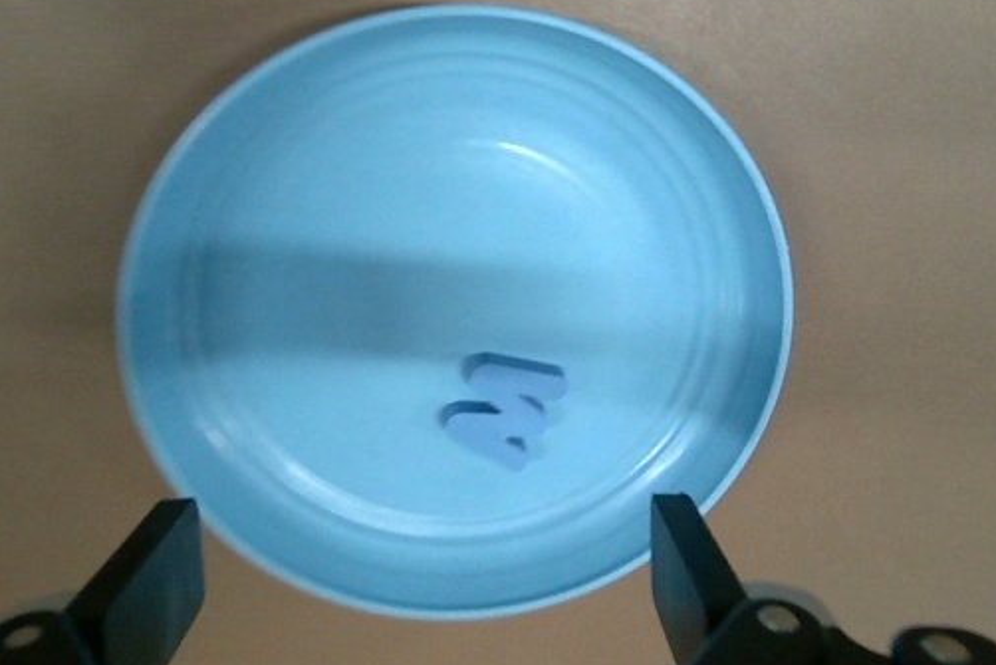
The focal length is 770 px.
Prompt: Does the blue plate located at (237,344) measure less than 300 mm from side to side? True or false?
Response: True

